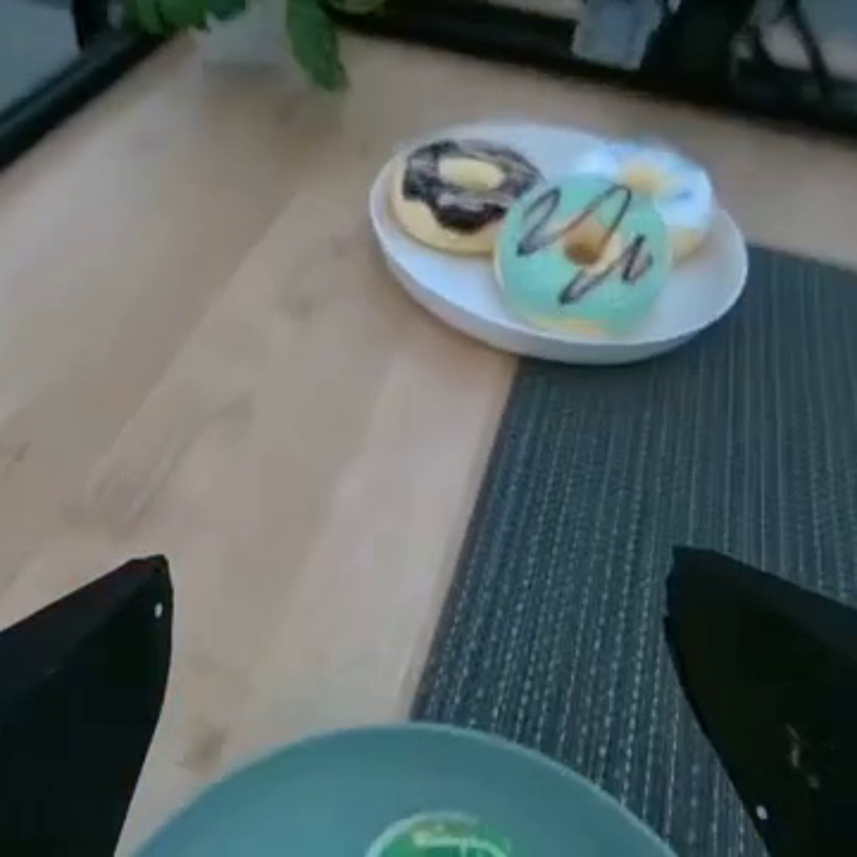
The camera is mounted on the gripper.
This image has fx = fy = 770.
If some code reports x(the green donut at (x=582, y=248)) > x(the chocolate donut at (x=448, y=213)) for this photo, which way across the image, left or right, does its x-axis run?
right
In a horizontally flipped copy of this photo, which side of the green donut at (x=582, y=248) would the chocolate donut at (x=448, y=213) be on: left or right?
right
